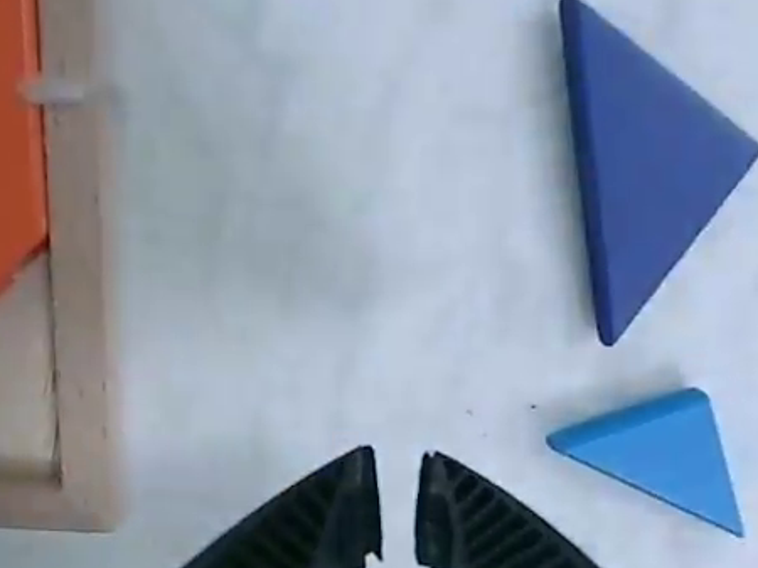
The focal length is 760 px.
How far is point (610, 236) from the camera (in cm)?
15.1
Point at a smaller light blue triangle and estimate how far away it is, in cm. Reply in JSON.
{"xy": [659, 454], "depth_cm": 16.0}
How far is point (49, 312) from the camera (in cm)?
15.4
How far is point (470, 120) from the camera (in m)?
0.151
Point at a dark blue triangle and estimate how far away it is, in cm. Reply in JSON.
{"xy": [640, 152], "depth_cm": 14.7}
